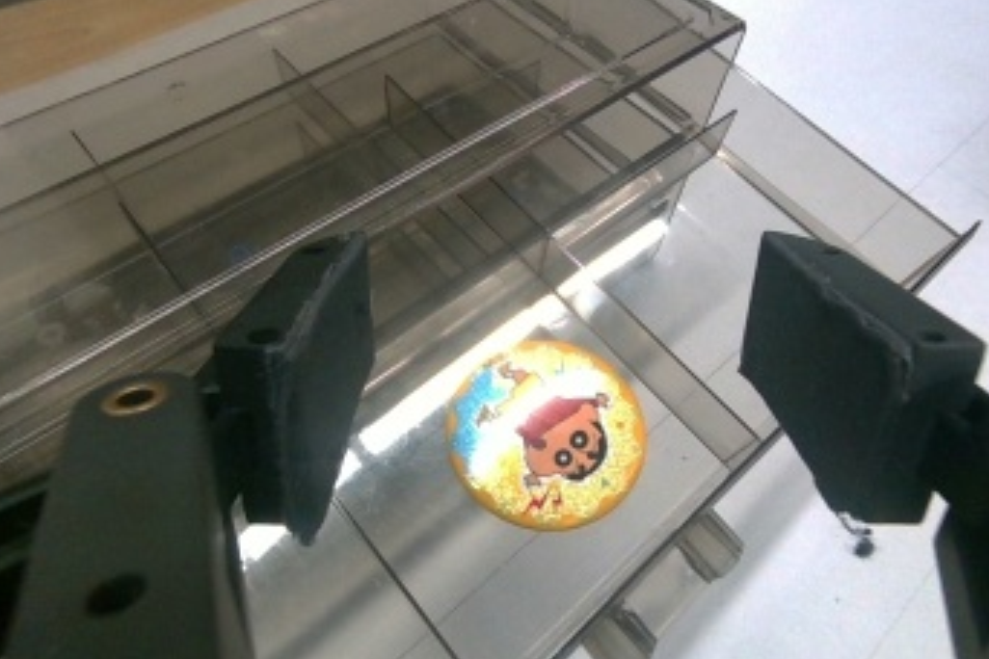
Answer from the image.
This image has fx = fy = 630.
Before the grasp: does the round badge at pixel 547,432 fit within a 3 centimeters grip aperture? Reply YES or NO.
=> NO.
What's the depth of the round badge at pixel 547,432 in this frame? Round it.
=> About 13 centimeters.
